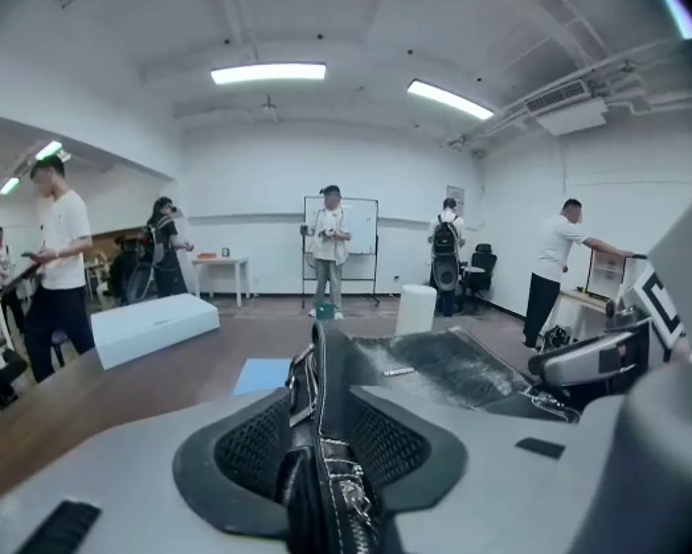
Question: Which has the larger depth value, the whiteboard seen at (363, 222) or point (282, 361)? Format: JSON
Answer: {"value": "whiteboard seen at (363, 222)"}

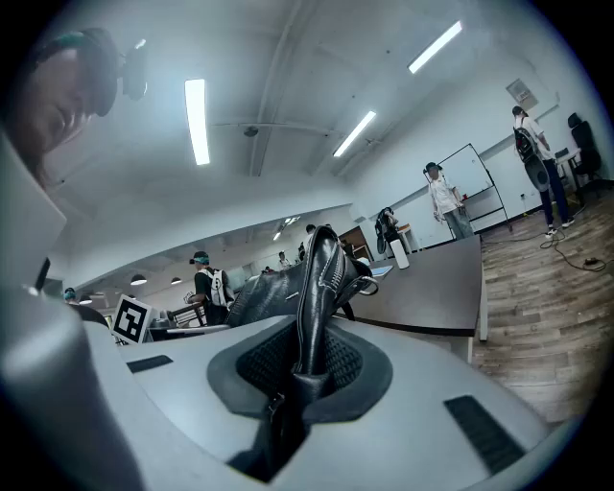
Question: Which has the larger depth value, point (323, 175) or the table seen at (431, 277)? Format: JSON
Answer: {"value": "point (323, 175)"}

